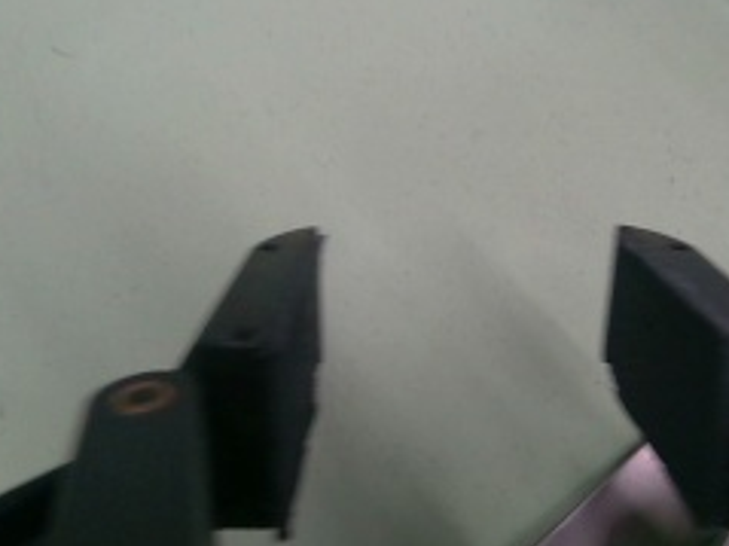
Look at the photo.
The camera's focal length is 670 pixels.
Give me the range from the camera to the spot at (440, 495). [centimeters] Its depth is about 14.4 cm.
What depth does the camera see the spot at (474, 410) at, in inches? Estimated at 5.7 in.
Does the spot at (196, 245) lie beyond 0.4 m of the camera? No.
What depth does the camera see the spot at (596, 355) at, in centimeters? Somewhere near 14.2 cm.
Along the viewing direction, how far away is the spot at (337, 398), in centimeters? 15.2 cm, roughly.
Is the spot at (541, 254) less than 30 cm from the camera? Yes.
